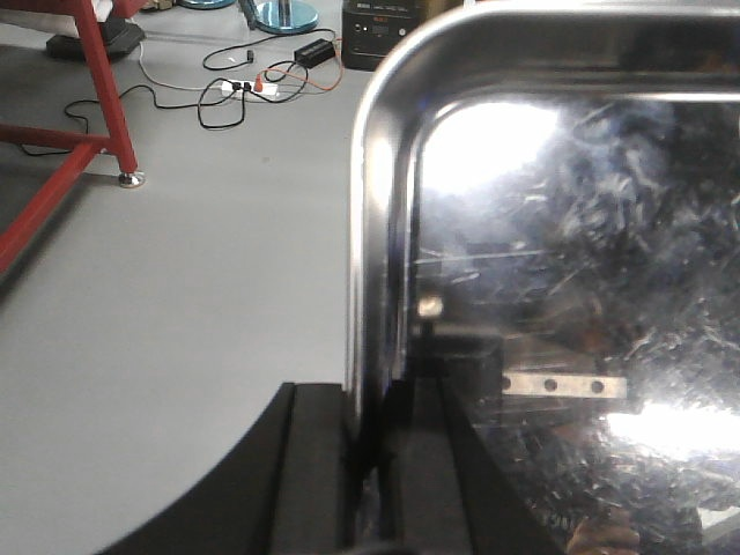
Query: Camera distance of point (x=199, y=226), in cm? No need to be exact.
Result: 178 cm
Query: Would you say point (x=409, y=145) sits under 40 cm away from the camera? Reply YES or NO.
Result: YES
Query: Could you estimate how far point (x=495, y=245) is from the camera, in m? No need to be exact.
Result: 0.16 m
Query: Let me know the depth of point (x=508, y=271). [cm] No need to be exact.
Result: 16 cm
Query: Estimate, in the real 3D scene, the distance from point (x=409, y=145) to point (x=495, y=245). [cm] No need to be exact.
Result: 4 cm
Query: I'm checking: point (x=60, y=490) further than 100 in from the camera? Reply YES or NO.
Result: NO
